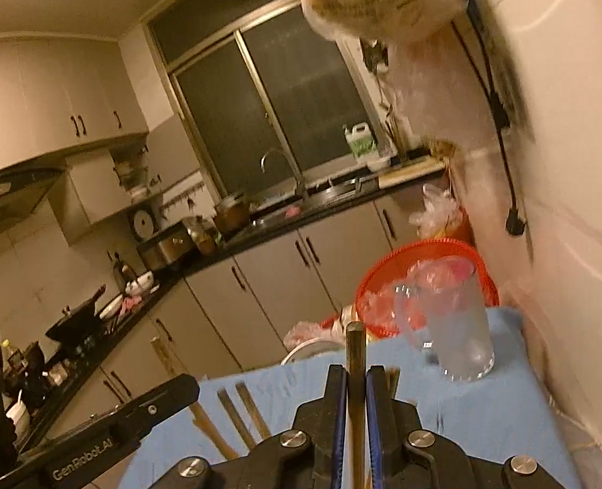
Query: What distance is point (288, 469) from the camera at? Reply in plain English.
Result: About 0.07 m.
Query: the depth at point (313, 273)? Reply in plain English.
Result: It's 1.58 m away.
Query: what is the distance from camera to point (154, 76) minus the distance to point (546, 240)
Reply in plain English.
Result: 1.53 m farther.
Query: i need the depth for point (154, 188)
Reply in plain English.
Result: Depth: 2.20 m.
